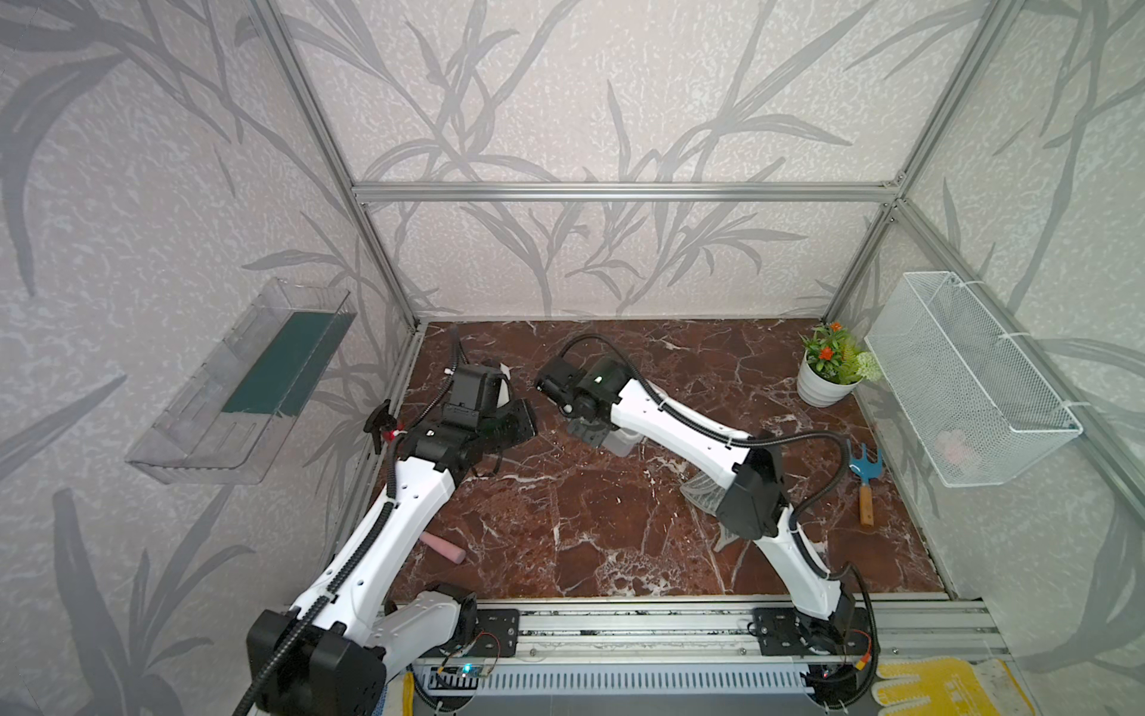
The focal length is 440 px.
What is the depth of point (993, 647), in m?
0.740
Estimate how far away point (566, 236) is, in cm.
107.3
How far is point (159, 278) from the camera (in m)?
0.563
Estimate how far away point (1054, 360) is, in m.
0.659
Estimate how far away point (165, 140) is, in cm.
57.3
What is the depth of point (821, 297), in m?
1.218
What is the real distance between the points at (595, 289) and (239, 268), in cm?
74.8
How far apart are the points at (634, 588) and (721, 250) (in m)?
0.793
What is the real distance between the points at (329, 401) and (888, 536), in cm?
116.2
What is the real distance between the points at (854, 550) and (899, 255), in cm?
64.8
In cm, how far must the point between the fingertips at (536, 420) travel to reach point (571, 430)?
7.3
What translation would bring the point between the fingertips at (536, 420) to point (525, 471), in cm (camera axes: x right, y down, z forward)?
-4.8, 13.0, 15.4
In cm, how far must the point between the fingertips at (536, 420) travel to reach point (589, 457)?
22.2
